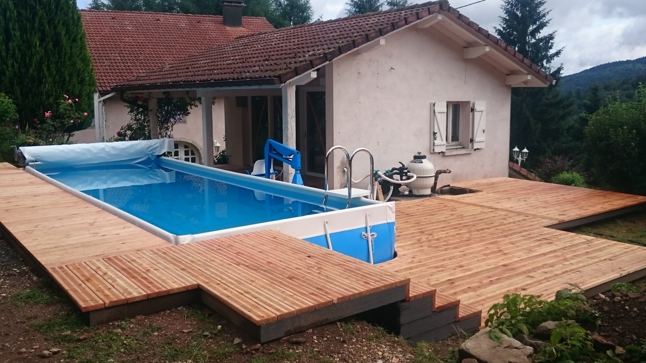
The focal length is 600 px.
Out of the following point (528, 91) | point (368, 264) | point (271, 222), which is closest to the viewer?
point (368, 264)

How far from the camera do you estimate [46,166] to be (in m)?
13.6

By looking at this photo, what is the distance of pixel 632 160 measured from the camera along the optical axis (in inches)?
440

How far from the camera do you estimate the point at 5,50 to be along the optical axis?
15131 millimetres

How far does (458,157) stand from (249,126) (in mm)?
5880

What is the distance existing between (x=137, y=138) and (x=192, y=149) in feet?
6.81

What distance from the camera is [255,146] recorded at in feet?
51.0

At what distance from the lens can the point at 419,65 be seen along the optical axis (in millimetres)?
11719

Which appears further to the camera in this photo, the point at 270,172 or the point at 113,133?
the point at 113,133

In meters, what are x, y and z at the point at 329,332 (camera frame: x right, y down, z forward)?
(0.04, 0.93, 3.69)

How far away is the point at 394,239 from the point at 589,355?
4.07 metres

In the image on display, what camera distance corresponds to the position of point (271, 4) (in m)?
42.6

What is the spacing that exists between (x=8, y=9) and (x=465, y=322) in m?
14.7

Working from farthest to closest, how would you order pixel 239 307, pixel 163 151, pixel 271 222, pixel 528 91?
pixel 528 91 → pixel 163 151 → pixel 271 222 → pixel 239 307

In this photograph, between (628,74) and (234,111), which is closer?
(234,111)

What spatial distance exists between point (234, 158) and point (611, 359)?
13868mm

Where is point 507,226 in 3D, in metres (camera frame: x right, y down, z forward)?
(2.68, 0.65, 8.66)

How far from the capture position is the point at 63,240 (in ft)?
17.5

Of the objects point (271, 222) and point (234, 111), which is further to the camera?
point (234, 111)

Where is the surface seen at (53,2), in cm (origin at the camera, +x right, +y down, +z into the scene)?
(-699, -465, 1539)

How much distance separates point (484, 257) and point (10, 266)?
16.4 feet

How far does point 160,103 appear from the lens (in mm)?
16491

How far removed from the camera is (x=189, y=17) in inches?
936
